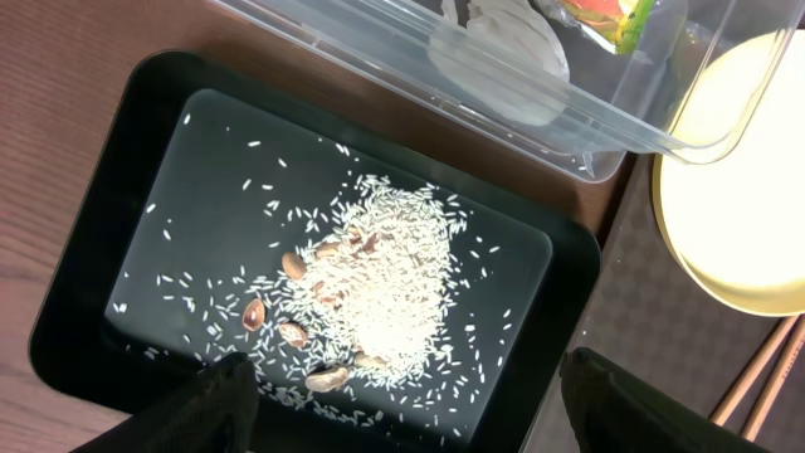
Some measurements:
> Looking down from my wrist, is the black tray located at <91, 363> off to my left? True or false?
True
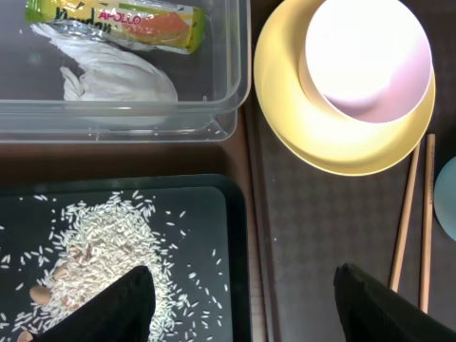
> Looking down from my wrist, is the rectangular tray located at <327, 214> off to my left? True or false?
False
